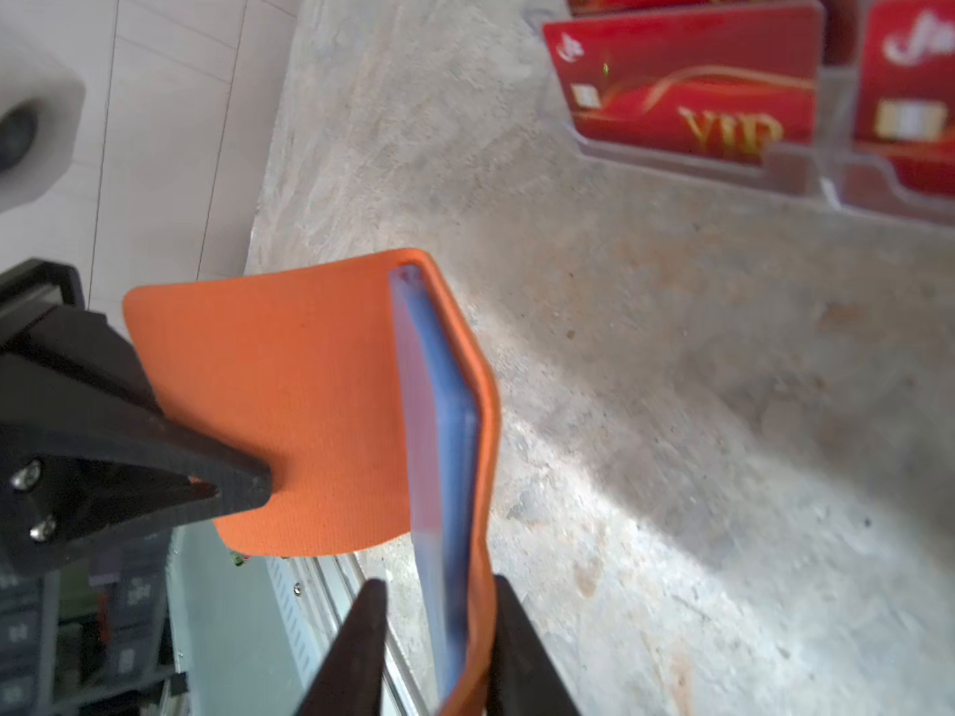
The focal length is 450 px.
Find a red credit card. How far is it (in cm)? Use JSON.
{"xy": [677, 79], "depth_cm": 13.4}
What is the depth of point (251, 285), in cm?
12.4
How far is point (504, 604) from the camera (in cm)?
8.3
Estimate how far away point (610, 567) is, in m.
0.176
